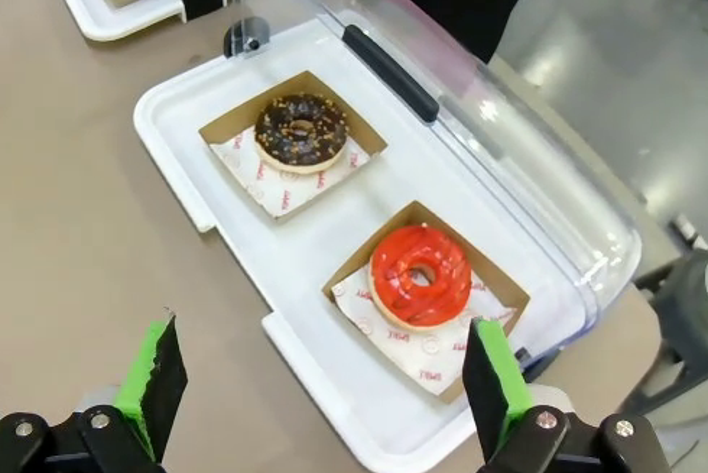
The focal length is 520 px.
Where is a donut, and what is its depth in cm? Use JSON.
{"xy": [413, 249], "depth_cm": 44.8}
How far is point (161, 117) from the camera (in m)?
0.536
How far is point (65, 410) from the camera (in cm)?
39.2
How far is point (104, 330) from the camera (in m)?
0.433
